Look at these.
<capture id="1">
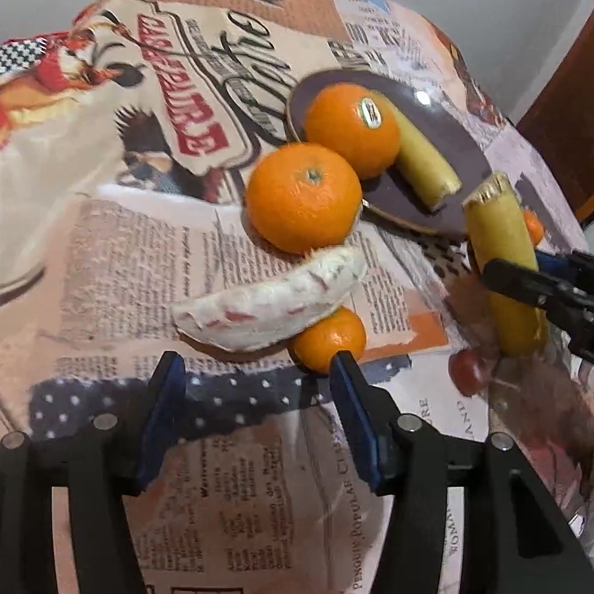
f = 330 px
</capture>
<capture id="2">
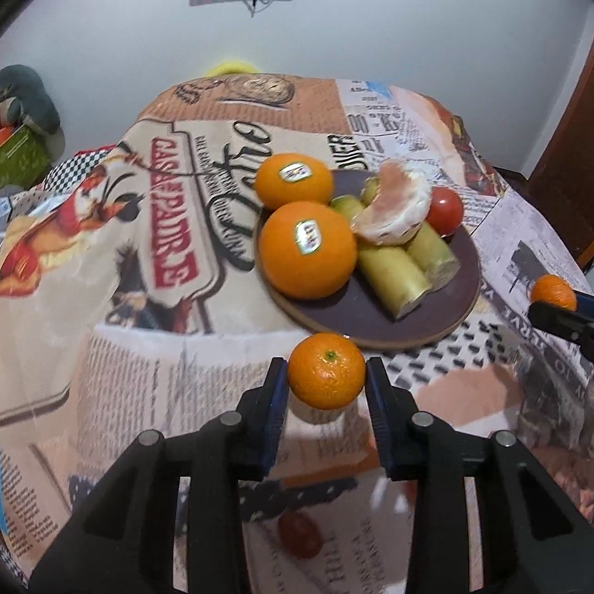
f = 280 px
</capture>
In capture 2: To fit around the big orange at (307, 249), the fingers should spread 6.2cm.
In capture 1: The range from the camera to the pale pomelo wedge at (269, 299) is 12.2cm.
